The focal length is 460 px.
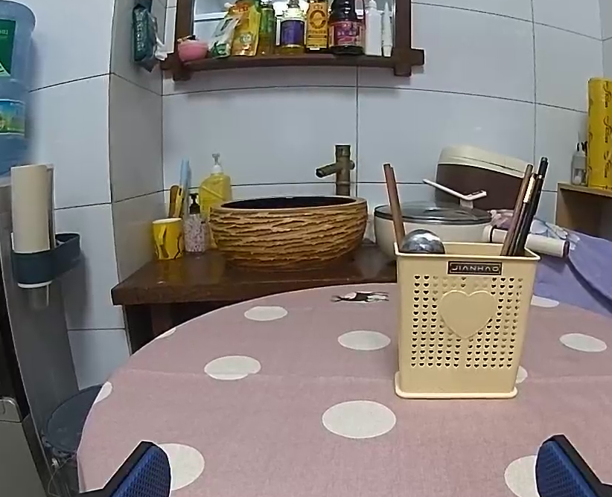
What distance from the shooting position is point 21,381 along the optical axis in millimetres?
794

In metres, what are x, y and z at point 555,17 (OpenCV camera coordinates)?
(0.833, -0.851, 1.287)

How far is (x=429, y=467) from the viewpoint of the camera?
336 mm

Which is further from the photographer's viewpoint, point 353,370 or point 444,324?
point 353,370

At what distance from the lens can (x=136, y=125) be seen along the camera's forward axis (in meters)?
1.13

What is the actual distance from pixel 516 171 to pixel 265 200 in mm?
711

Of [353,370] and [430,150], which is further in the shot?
[430,150]

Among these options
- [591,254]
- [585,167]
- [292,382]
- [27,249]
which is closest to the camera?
[292,382]

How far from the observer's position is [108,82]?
0.94 m

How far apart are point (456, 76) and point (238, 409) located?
4.159 feet

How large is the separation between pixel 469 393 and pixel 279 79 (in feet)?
3.76

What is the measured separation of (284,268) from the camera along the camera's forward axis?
1020mm

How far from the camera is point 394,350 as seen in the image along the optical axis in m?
0.58

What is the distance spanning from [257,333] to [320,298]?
0.19m

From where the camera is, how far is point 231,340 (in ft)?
2.09

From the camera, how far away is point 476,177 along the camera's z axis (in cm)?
114.8

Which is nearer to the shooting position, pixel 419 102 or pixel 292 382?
pixel 292 382

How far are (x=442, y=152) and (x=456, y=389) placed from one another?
0.95 m

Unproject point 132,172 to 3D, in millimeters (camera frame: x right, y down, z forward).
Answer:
(-450, -206, 1121)

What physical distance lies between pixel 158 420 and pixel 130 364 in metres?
0.16

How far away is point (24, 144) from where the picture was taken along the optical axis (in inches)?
35.55

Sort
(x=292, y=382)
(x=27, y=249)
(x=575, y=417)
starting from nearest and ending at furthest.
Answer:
1. (x=575, y=417)
2. (x=292, y=382)
3. (x=27, y=249)

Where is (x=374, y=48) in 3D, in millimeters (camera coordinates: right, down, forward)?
(186, -592, 1243)
